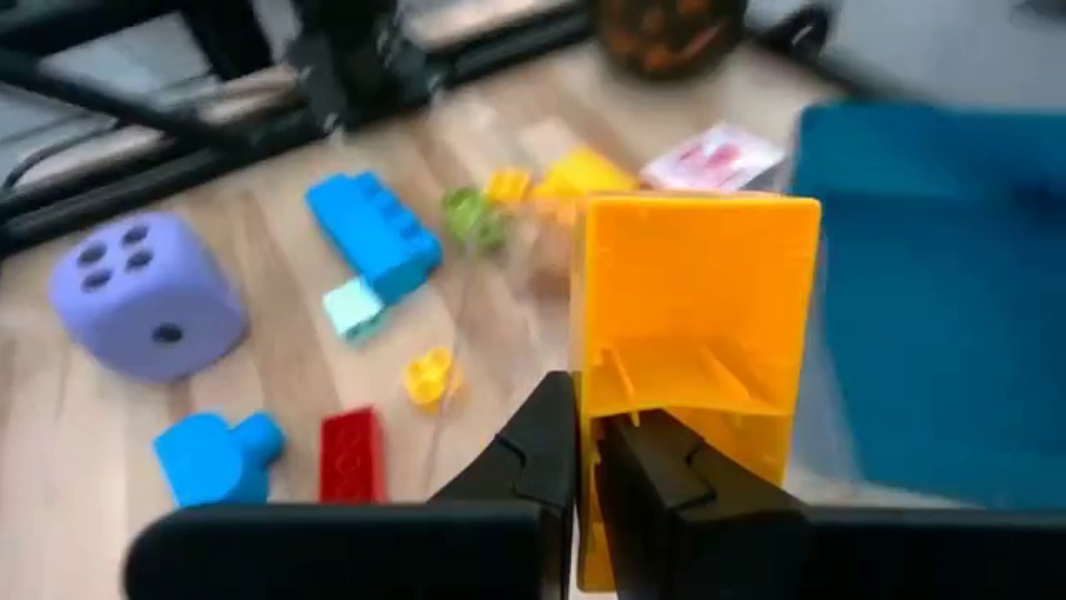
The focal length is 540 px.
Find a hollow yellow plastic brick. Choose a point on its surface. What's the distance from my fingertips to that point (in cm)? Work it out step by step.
Where the fingertips would meet: pixel (586, 397), depth ≈ 10.9 cm
Hollow yellow plastic brick: pixel (693, 334), depth ≈ 9.0 cm
Forward = object depth - fingertip depth = 9.0 - 10.9 = -1.9 cm
Right of the fingertips ≈ 1.6 cm
Down from the fingertips ≈ -1.4 cm
Distance = sqrt(forward^2 + right^2 + down^2) = sqrt((-1.9)^2 + 1.6^2 + (-1.4)^2) = 2.9 cm
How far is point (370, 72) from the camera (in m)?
0.513
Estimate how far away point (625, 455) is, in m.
0.077
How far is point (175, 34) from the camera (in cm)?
83.6
